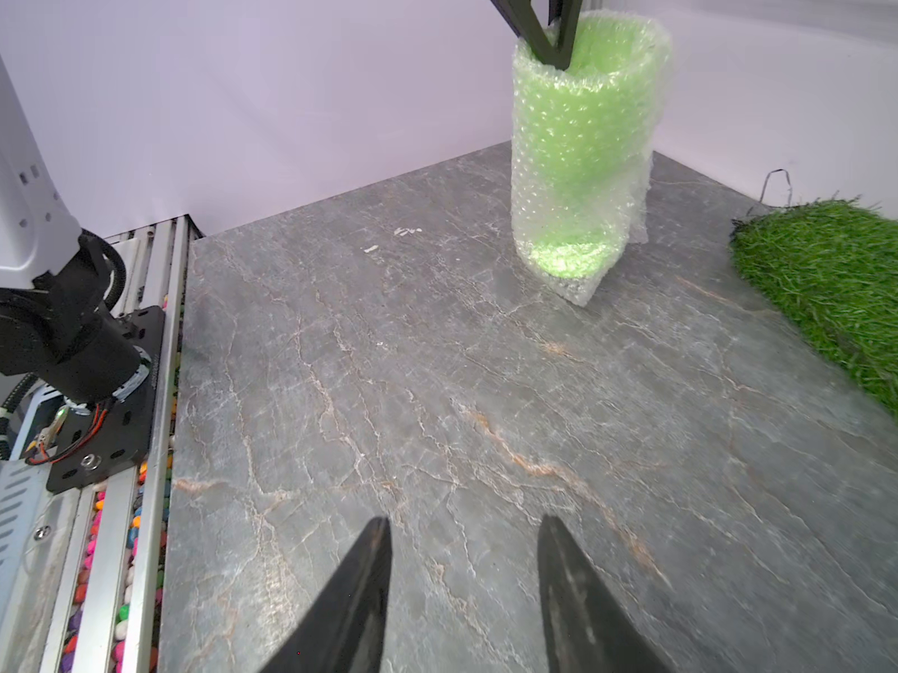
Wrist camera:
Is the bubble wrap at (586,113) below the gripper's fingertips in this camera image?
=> No.
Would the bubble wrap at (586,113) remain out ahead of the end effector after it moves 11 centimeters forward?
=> yes
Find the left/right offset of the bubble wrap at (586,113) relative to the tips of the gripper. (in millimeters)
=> Something like 67 millimeters to the right.
